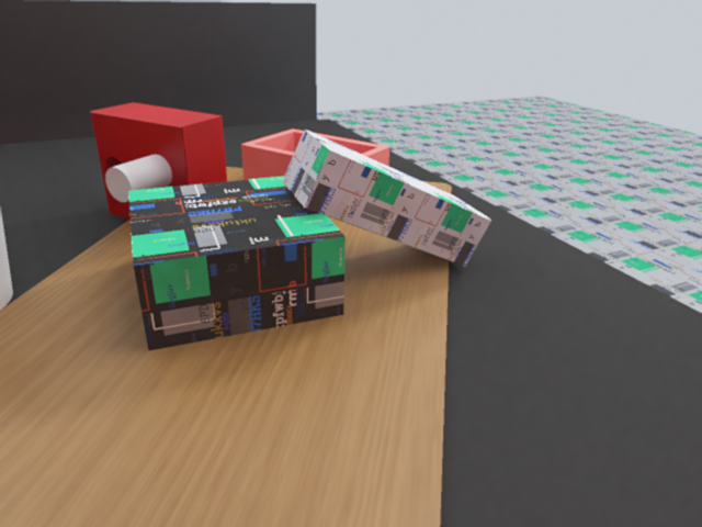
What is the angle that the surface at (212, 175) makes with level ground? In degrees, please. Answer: 90
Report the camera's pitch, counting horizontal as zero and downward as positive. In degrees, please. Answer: 27
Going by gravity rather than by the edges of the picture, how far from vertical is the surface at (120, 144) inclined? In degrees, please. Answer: 0
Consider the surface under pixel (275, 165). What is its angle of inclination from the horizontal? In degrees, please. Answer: 90
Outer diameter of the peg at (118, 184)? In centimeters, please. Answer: 2.4
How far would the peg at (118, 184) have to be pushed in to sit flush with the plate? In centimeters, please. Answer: 3.6
